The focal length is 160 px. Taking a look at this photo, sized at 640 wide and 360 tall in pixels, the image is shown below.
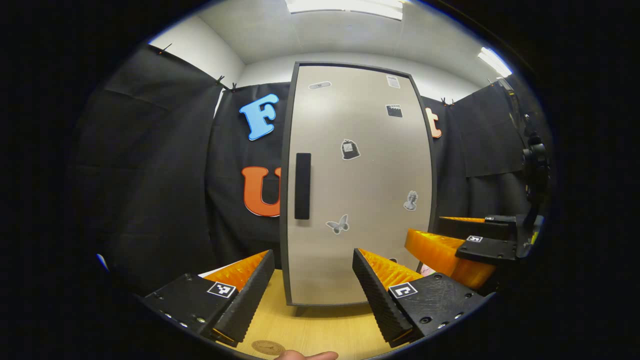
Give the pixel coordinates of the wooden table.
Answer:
[320, 330]

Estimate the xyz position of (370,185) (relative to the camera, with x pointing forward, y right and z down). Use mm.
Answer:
(333, 111, 9)

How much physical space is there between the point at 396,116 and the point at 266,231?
841mm

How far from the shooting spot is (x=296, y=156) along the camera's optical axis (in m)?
0.308

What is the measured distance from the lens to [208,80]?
573mm

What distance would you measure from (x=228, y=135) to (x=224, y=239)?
2.305 ft

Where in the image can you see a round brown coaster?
[267,347]

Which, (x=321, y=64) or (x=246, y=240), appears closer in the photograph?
(x=321, y=64)

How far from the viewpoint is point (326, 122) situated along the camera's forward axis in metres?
0.336

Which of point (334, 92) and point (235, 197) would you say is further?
point (235, 197)

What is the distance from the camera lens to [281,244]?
0.330m

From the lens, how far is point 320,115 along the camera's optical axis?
1.105 feet

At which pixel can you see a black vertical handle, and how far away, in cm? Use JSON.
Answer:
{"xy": [302, 186], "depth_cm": 30.9}

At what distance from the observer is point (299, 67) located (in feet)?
1.128

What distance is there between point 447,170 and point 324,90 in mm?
1132

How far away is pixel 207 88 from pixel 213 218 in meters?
0.881

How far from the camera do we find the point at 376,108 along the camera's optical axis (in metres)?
0.340

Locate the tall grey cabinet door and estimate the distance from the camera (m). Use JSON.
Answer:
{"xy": [360, 190], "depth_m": 0.333}

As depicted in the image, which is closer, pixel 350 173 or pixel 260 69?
pixel 350 173

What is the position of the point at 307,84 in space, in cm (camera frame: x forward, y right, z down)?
(34.0, -2.8, -28.6)

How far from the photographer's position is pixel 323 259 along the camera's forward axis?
0.328 m
